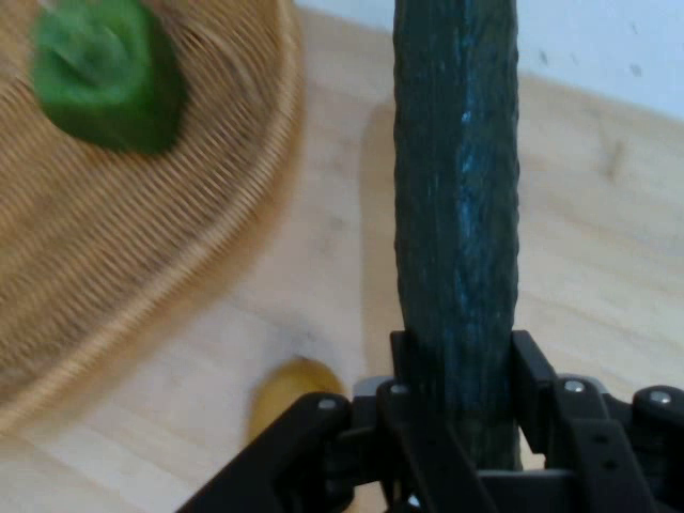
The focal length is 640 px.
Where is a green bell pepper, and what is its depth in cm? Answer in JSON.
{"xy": [102, 75], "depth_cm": 33.5}
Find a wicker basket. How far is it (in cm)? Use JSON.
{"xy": [129, 257], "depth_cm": 39.1}
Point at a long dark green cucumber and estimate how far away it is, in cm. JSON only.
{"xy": [457, 203], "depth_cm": 15.6}
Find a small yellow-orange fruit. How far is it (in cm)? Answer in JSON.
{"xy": [288, 389], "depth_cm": 31.0}
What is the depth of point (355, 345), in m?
0.367
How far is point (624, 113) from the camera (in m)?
0.375
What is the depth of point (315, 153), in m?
0.404
